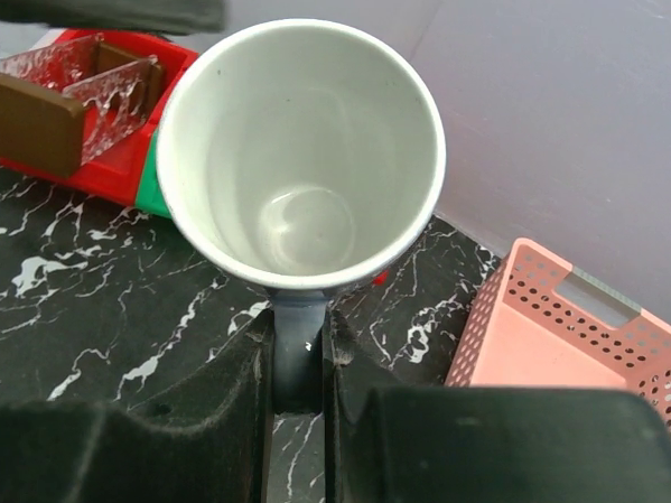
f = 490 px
camera proximity pixel (515,82) vs the white-lined grey ceramic mug at pixel (297,158):
white-lined grey ceramic mug at pixel (297,158)
camera-to-pixel (137,402) distance (millimetres):
360
farther from viewpoint pixel (184,299) vs pixel (289,311):
pixel (184,299)
pixel (276,182) camera depth (millimetres):
156
